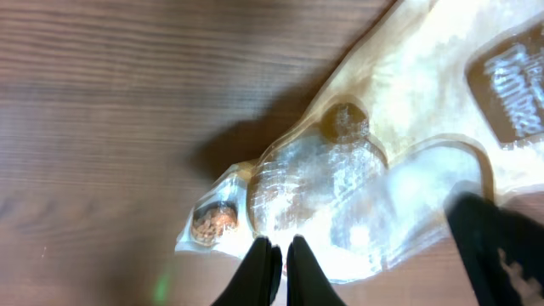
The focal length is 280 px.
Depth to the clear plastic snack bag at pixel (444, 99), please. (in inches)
around 5.1 inches
